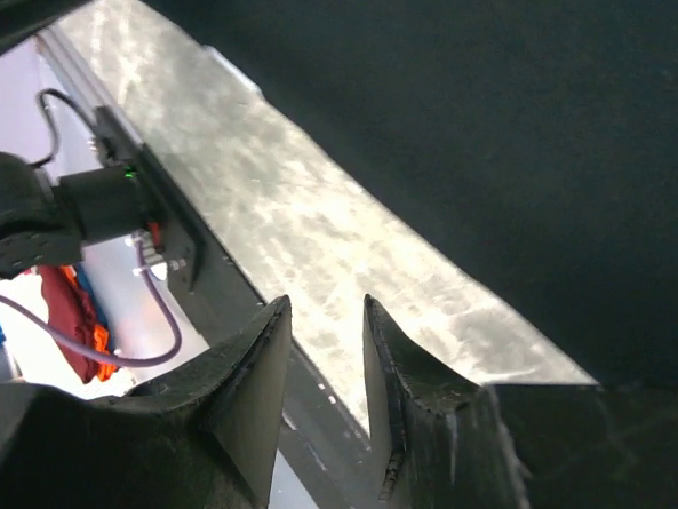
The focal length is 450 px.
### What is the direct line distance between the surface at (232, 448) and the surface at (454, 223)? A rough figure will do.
13 cm

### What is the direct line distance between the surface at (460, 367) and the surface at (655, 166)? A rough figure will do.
12 cm

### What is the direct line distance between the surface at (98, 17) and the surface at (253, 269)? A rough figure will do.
27 cm

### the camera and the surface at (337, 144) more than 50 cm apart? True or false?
false

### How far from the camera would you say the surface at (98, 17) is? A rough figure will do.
38 cm

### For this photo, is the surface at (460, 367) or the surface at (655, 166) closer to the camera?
the surface at (655, 166)

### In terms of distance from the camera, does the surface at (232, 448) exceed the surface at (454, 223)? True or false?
false

